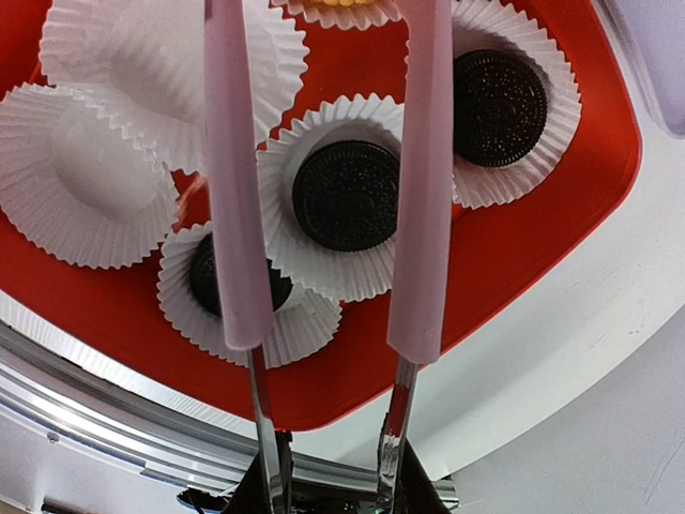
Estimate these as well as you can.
Camera-to-dark cookies near (346, 195) range?
(A) 14 centimetres
(B) 39 centimetres
(C) 23 centimetres
(A)
What's the range from the camera to the spot at (318, 399)?
(A) 9 centimetres
(B) 16 centimetres
(C) 29 centimetres
(B)
Farther one, the spot at (493, 398) or the spot at (508, 338)?
(A) the spot at (493, 398)
(B) the spot at (508, 338)
(A)
Who's farther from the camera here, the spot at (108, 198) or the spot at (456, 497)?
(A) the spot at (108, 198)
(B) the spot at (456, 497)
(B)
Tell me which of the spot at (168, 302) and the spot at (87, 396) sits nearer to the lens.
(A) the spot at (168, 302)
(B) the spot at (87, 396)
(A)
The spot at (493, 398) and the dark cookies near (346, 195): distance?
(A) 16 centimetres
(B) 24 centimetres
(B)
In three-dimensional space, how far apart are the spot at (87, 396) and the spot at (168, 302)?
(A) 15 centimetres
(B) 9 centimetres
(A)
How much is the distance from the spot at (318, 399) to the spot at (108, 198)?
(A) 25 centimetres
(B) 13 centimetres
(B)
